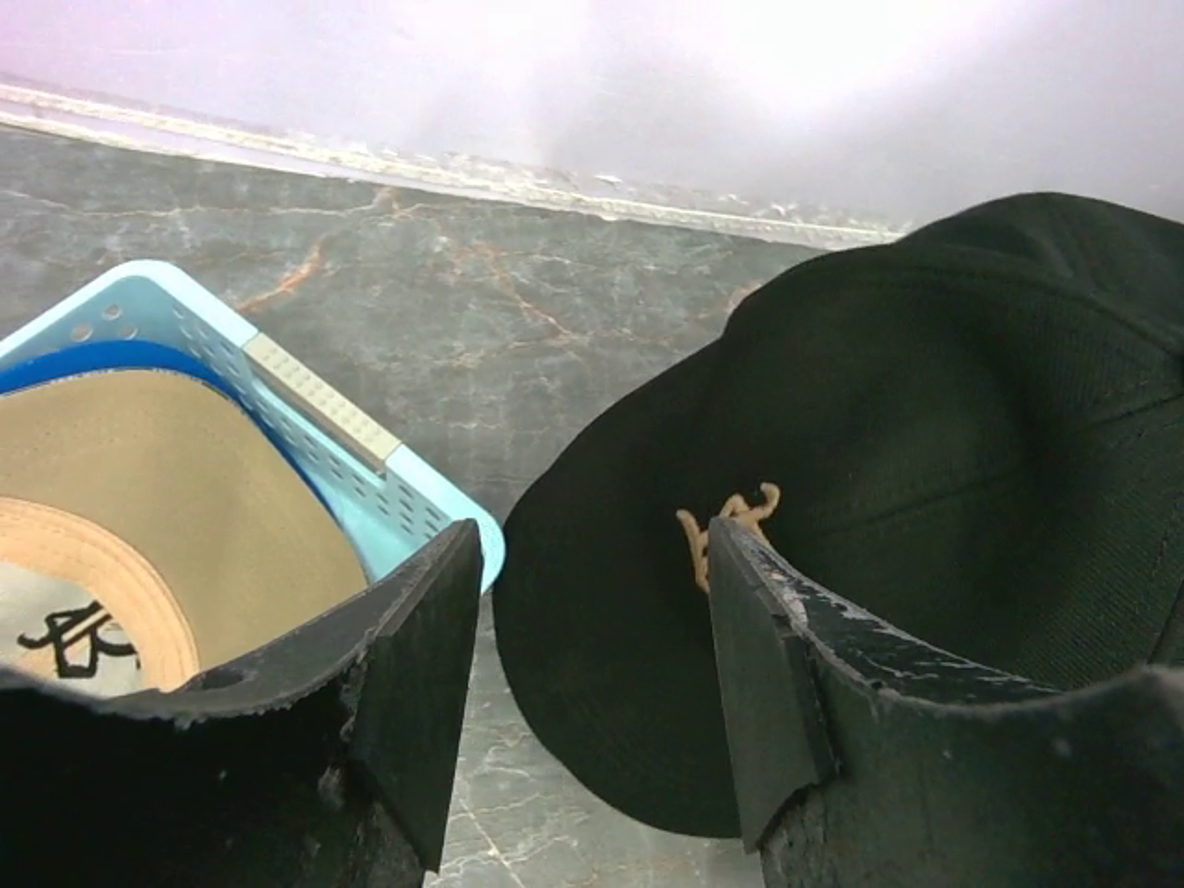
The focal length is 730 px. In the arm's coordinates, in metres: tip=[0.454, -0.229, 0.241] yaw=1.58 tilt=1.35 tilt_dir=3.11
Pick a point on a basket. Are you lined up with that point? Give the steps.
Basket: at (389, 498)
Where the gripper would land if lowered vertically: (519, 661)
Gap right in the image ≈ -0.058 m
Gap up in the image ≈ 0.075 m
Image right, in the arm's axes = (cos(yaw), sin(yaw)) = (cos(1.58), sin(1.58)) = (-0.009, 1.000)
Image up, in the arm's axes = (-sin(yaw), cos(yaw)) = (-1.000, -0.009)
Move = gap right * image right + gap up * image up = -0.058 * (-0.009, 1.000) + 0.075 * (-1.000, -0.009) = (-0.074, -0.059) m
Target = tip + move = (0.454, -0.229) + (-0.074, -0.059) = (0.380, -0.288) m
Distance to move = sqrt((-0.074)^2 + (-0.059)^2) = 0.095 m
Lined up (within 0.02 m)? 0.095 >= 0.02, so no
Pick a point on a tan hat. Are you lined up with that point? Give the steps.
Tan hat: at (167, 546)
Where the gripper would land if lowered vertically: (519, 661)
Gap right in the image ≈ -0.145 m
Gap up in the image ≈ 0.046 m
Image right, in the arm's axes = (cos(yaw), sin(yaw)) = (cos(1.58), sin(1.58)) = (-0.009, 1.000)
Image up, in the arm's axes = (-sin(yaw), cos(yaw)) = (-1.000, -0.009)
Move = gap right * image right + gap up * image up = -0.145 * (-0.009, 1.000) + 0.046 * (-1.000, -0.009) = (-0.045, -0.145) m
Target = tip + move = (0.454, -0.229) + (-0.045, -0.145) = (0.409, -0.374) m
Distance to move = sqrt((-0.045)^2 + (-0.145)^2) = 0.152 m
Lined up (within 0.02 m)? 0.152 >= 0.02, so no
